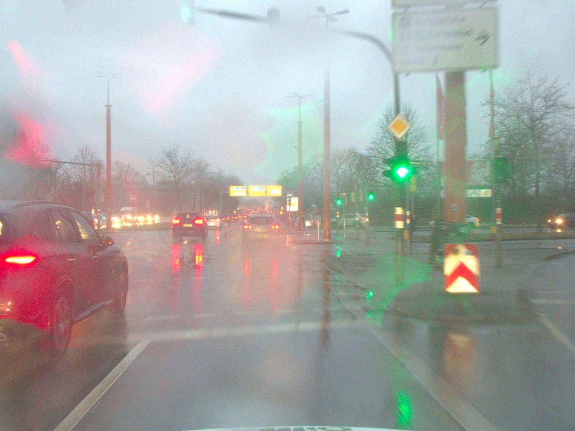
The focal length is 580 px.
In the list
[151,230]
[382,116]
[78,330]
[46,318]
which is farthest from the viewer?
[151,230]

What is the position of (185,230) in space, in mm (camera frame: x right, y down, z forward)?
(-5607, 804, 31700)

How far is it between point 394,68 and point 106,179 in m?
36.5

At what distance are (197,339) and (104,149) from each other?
130 feet

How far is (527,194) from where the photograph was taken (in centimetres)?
929

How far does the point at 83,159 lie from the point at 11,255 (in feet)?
135

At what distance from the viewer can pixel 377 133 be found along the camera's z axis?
43.0ft

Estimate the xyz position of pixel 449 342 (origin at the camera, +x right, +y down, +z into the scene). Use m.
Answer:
(2.61, 1.94, 9.41)

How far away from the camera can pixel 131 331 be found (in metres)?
7.42

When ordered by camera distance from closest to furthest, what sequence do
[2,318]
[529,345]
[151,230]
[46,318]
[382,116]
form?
1. [2,318]
2. [46,318]
3. [529,345]
4. [382,116]
5. [151,230]

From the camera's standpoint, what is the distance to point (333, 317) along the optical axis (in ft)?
31.9

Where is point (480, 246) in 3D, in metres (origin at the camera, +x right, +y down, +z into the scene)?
(3.13, 0.48, 9.45)

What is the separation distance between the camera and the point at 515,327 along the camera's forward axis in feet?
30.0

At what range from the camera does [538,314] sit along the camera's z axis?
358 inches

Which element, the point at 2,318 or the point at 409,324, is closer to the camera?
the point at 2,318

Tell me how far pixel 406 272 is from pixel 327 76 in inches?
166

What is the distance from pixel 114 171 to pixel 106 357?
4008 centimetres

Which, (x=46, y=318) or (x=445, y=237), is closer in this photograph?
(x=46, y=318)

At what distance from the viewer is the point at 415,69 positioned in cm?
1118

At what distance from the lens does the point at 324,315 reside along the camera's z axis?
9.26 meters

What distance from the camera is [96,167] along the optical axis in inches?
1729

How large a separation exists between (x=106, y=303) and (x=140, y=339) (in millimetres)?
1153

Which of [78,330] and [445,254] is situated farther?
[445,254]
